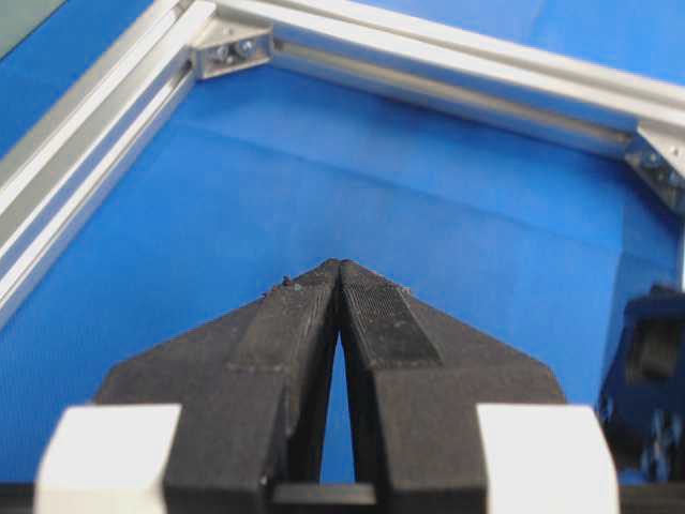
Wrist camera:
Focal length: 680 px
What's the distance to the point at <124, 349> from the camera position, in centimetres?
Around 24.4cm.
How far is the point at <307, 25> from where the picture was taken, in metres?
Around 0.323m.
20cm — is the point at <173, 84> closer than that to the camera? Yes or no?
No.
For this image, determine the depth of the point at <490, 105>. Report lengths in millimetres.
Around 321mm.
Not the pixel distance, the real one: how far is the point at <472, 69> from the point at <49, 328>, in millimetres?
Around 209mm.
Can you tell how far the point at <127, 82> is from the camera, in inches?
Around 11.7in.
